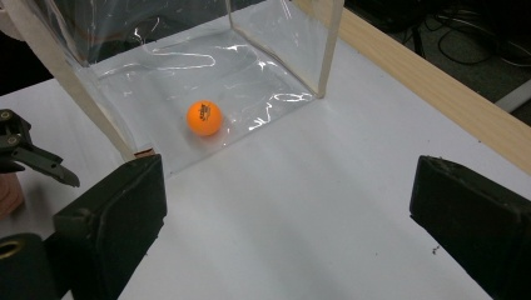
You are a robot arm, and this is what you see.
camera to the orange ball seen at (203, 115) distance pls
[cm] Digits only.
29.8

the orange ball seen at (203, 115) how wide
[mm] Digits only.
39

